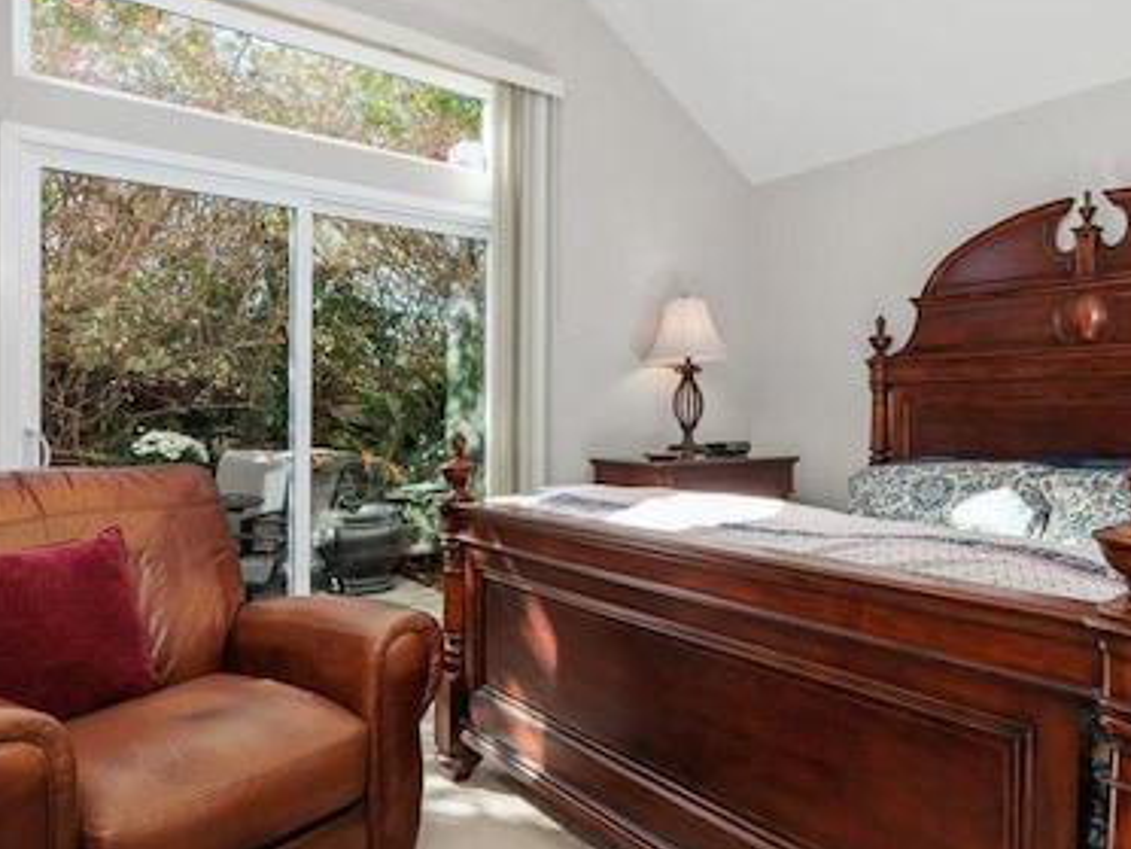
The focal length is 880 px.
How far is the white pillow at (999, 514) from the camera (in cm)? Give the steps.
Opposite edges: (950, 511), (1037, 520)
Actual size ≈ 30.6 cm
Size in pixels = sqrt((1037 - 950)^2 + (520 - 511)^2) = 87 px
Depth = focal length * actual size / size in pixels = 880 * 30.6 / 87 = 309.5 cm
